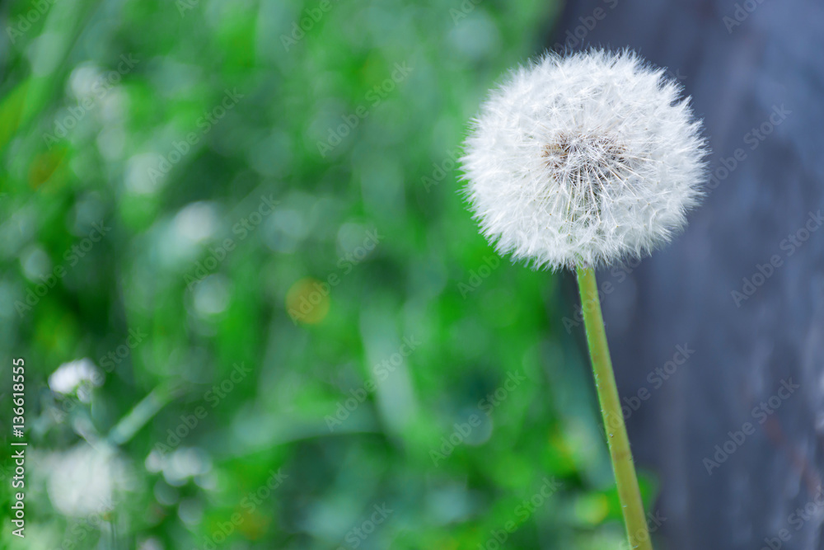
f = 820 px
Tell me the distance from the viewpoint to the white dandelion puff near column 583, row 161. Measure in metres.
0.165 metres
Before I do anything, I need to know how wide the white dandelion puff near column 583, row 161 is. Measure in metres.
0.049 metres
